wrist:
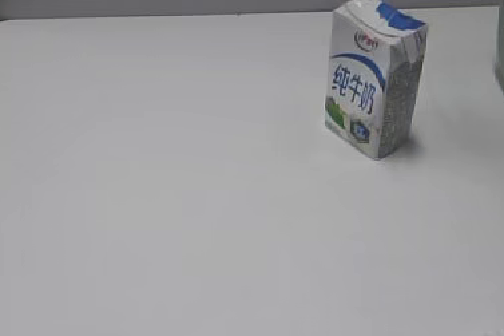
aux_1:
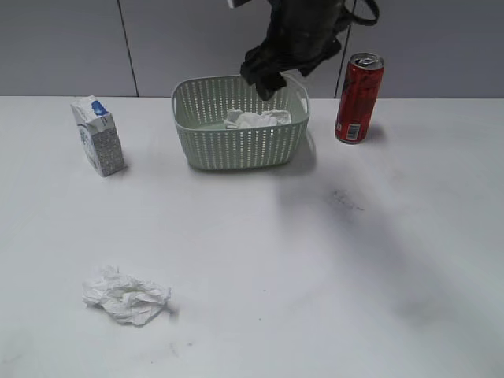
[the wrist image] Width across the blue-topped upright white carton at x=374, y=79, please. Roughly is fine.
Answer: about 7cm
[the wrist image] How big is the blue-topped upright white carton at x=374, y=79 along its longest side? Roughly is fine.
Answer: about 11cm
